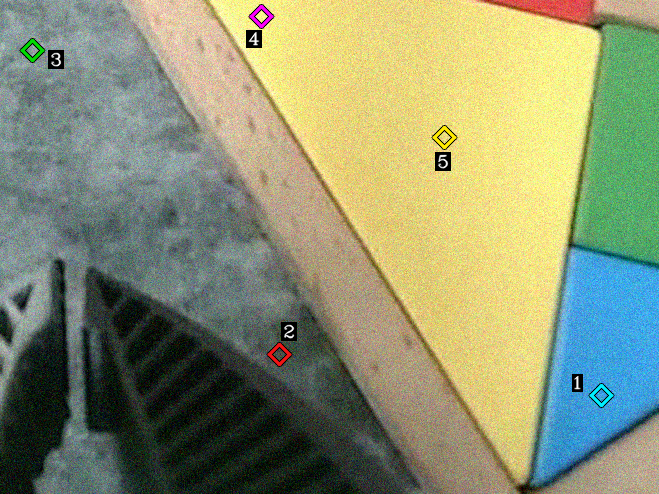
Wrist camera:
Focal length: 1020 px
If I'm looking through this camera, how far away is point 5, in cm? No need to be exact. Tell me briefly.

16 centimetres, roughly.

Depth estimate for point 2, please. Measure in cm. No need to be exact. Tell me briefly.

About 15 centimetres from the camera.

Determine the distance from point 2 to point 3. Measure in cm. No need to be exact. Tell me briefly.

My estimate is 6 centimetres.

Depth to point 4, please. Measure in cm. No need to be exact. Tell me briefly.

About 16 centimetres from the camera.

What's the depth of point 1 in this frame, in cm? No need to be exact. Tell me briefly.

It's roughly 15 centimetres from the lens.

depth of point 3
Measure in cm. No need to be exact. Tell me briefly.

About 16 centimetres.

